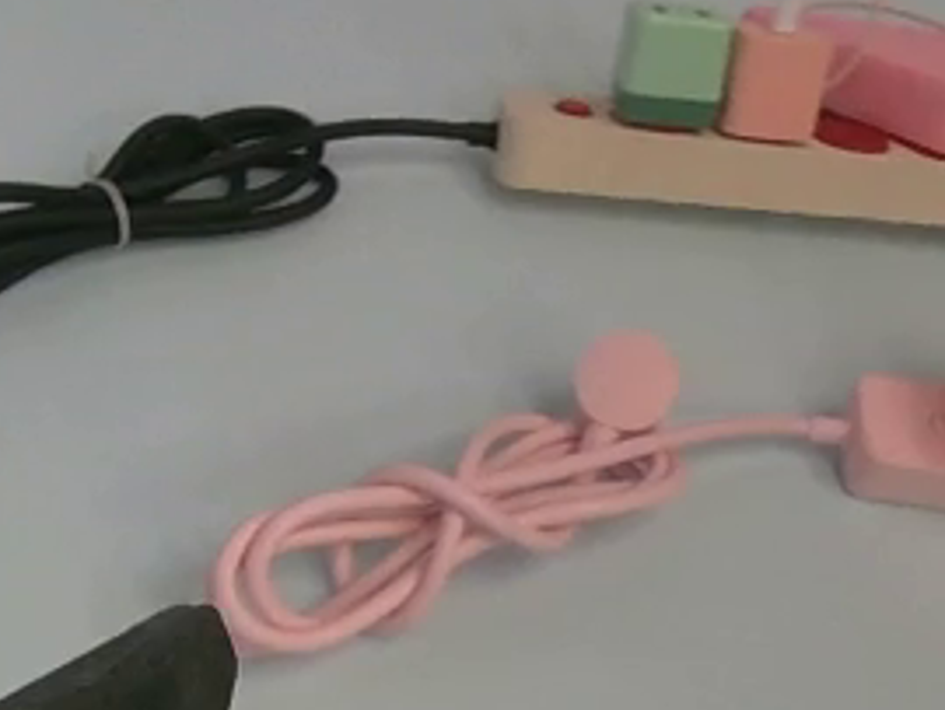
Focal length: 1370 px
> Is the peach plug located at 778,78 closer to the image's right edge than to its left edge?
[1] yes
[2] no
1
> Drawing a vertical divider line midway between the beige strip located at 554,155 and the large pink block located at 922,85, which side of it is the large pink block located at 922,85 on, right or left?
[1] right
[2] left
1
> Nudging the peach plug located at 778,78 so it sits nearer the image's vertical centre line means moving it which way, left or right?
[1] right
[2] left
2
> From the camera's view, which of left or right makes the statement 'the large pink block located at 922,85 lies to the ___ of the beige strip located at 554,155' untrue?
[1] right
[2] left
2
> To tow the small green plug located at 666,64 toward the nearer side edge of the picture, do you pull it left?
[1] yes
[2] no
2
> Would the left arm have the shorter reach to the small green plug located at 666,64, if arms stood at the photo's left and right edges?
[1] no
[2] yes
1
